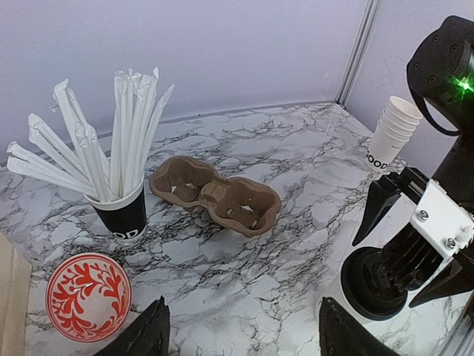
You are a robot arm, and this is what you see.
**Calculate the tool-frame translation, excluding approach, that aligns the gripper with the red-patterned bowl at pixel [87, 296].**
left 207 mm, down 161 mm

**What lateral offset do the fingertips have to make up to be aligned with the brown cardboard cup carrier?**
left 38 mm

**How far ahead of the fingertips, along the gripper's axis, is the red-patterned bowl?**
~117 mm

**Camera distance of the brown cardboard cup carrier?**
~390 mm

